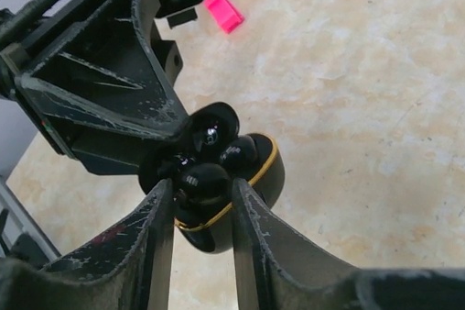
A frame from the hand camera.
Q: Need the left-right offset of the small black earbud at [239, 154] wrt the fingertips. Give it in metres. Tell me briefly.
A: Roughly 0.014 m right for the small black earbud at [239, 154].
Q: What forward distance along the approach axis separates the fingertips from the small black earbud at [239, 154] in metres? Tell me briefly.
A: Approximately 0.016 m.
